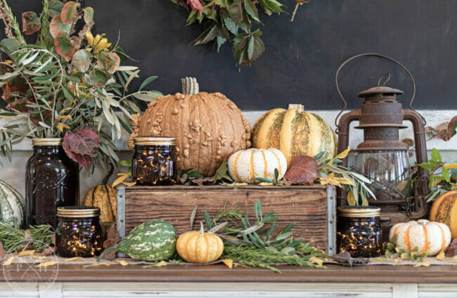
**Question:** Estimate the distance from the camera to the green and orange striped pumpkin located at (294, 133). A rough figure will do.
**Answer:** About 1.2 metres.

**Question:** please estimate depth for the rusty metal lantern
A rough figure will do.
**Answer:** About 1.2 metres.

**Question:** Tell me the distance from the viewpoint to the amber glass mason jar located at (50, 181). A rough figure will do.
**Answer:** About 1.3 metres.

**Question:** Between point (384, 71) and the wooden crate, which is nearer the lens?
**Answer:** The wooden crate.

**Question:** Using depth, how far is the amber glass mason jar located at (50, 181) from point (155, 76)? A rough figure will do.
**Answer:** About 0.3 metres.

